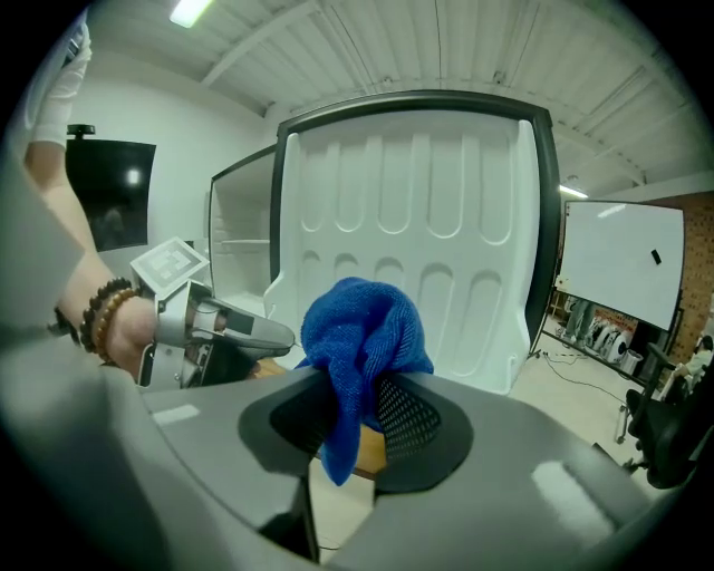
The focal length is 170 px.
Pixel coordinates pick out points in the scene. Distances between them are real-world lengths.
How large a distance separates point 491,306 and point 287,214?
0.30 m

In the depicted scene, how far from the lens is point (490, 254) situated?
165mm

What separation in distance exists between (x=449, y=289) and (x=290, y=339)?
196mm

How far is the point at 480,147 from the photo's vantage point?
142 mm

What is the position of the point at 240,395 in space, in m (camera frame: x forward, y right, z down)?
(0.052, -0.049, 0.046)

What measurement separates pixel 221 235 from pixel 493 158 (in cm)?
71.1

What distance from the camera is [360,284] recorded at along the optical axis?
0.10m

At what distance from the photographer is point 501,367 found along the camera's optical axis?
180 millimetres

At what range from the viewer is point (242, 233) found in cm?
54.5

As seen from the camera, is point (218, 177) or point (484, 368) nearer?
point (484, 368)

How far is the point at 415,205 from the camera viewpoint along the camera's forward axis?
0.19 meters

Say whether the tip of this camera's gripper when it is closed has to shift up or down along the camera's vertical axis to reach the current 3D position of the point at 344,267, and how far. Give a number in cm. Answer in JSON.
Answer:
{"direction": "up", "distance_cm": 7.4}

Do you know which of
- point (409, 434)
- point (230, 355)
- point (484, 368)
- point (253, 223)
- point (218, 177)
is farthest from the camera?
point (253, 223)

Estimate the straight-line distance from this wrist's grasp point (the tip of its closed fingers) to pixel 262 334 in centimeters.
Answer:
11.2

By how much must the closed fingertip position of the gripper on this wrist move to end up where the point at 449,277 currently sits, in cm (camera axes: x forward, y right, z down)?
(8.2, 11.3, -5.9)

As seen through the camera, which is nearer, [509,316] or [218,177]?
[509,316]

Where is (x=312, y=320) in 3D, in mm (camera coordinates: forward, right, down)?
(96, -28, 23)

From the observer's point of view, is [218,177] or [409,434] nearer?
[409,434]

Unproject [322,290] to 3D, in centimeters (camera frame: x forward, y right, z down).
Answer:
(25.3, -5.7, 1.3)

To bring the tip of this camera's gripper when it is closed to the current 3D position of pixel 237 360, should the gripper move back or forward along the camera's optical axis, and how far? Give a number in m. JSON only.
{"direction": "forward", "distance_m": 0.045}

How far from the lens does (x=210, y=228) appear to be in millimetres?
434

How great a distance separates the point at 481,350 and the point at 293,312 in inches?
11.43

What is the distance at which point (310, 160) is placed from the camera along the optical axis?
219 millimetres

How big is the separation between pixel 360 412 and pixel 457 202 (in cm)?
21.8

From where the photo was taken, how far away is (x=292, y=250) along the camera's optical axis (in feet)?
0.82

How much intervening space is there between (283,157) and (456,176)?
0.824ft

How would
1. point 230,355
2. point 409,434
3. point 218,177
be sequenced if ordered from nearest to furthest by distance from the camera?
point 409,434
point 230,355
point 218,177
